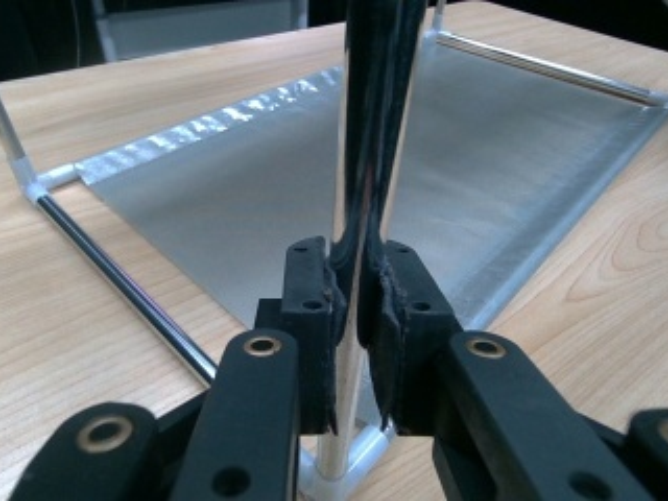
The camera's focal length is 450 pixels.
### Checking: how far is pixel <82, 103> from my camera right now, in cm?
38.3 cm

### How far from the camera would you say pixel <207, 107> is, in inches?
15.4 in

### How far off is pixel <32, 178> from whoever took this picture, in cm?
28.0 cm

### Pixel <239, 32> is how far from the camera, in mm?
1703 mm

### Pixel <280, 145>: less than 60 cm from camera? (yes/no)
yes

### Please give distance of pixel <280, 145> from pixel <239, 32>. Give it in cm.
158.2 cm

